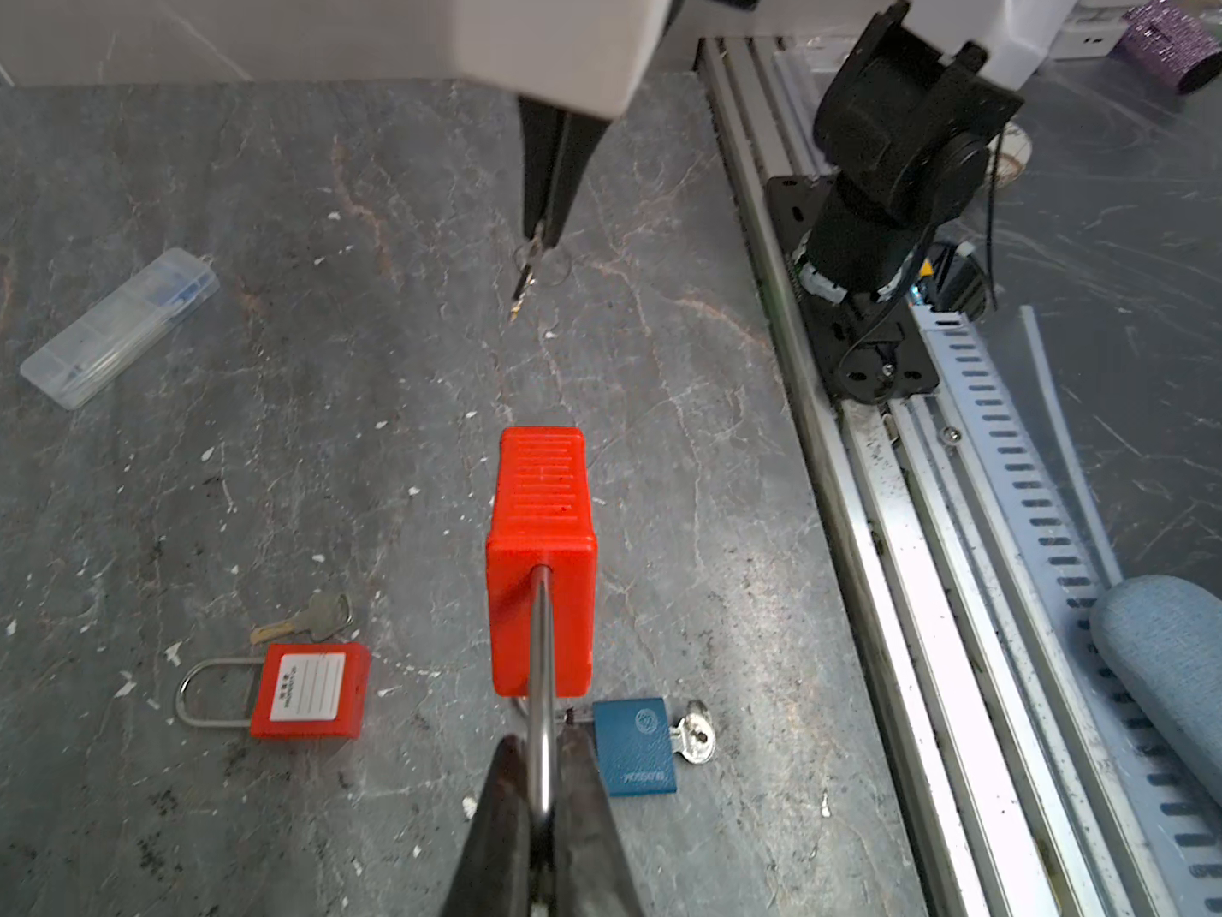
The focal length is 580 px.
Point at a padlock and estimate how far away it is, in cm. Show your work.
Position in the image: (539, 549)
Endpoints: (486, 562), (596, 562)
Apparent size = 596 − 486 = 110 px
Physical size ≈ 2.0 cm
Depth = focal length × physical size ÷ apparent size = 580 × 2.0 ÷ 110 = 10.5 cm
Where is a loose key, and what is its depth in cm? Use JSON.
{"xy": [306, 621], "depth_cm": 30.1}
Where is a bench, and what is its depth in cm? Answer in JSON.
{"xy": [79, 539], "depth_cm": 32.5}
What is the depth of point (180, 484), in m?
0.34
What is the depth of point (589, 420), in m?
0.36
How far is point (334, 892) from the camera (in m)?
0.25
